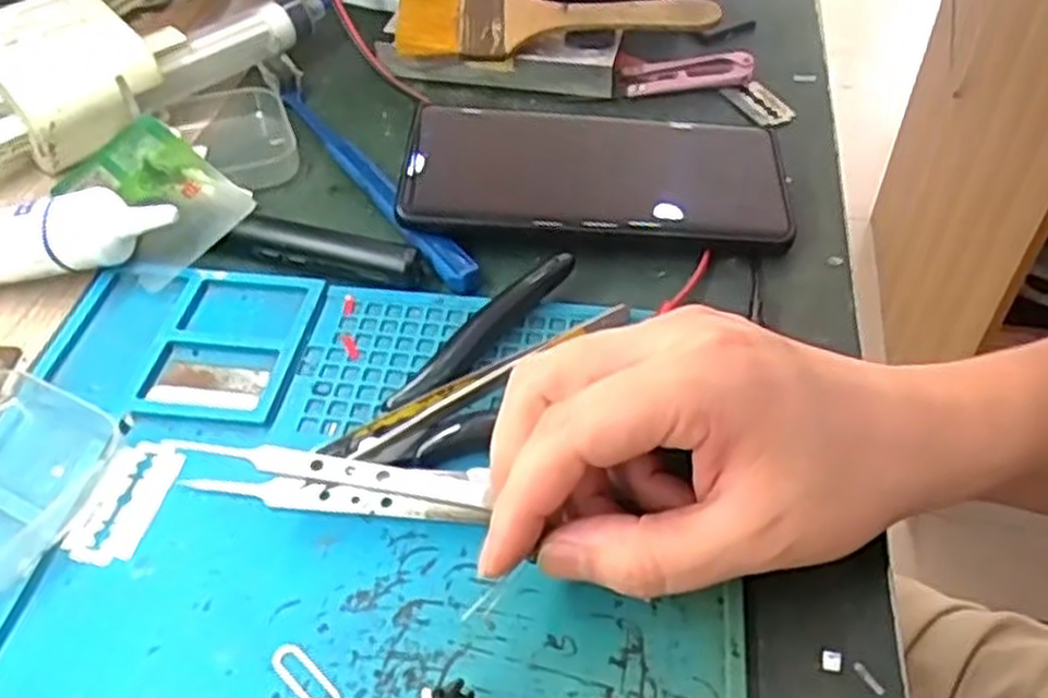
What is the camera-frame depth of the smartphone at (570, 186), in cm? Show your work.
Edges: (404, 164), (786, 189)
Actual size across the view ≈ 16.7 cm
Apparent size = √((786 - 404)² + (189 - 164)²) = 383 px
Focal length ≈ 870 px
Depth = focal length × actual size / apparent size = 870 × 16.7 / 383 = 37.9 cm
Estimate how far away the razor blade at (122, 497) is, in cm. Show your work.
Edges: (158, 443), (86, 565)
Actual size across the view ≈ 4.5 cm
Apparent size = √((158 - 86)² + (565 - 443)²) = 142 px
Depth = focal length × actual size / apparent size = 870 × 4.5 / 142 = 27.6 cm
